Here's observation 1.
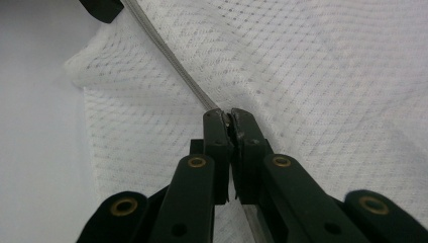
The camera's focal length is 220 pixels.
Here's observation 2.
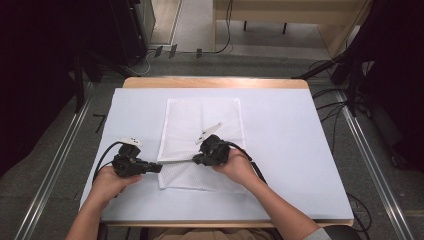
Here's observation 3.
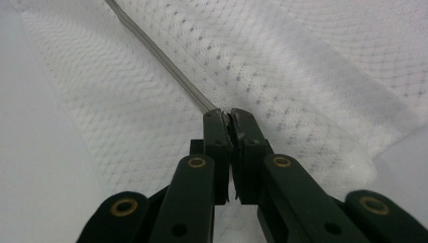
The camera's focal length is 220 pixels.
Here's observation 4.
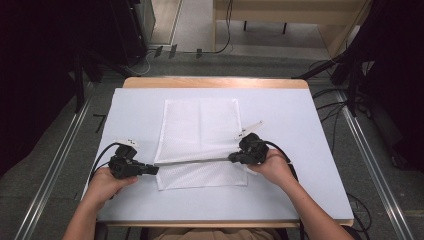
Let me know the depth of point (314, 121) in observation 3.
10.8 centimetres
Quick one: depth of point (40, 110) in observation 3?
16.4 centimetres
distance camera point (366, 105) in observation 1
12.4 centimetres
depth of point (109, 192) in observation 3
13.4 centimetres
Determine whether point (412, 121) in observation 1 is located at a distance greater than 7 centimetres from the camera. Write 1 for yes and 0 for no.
1
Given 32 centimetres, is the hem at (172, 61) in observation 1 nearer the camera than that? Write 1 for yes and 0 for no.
1
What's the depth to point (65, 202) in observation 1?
13.6 centimetres
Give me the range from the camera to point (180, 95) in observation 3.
13.5 centimetres
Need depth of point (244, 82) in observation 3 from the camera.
12.9 centimetres
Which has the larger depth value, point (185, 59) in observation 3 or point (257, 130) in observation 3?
point (185, 59) in observation 3
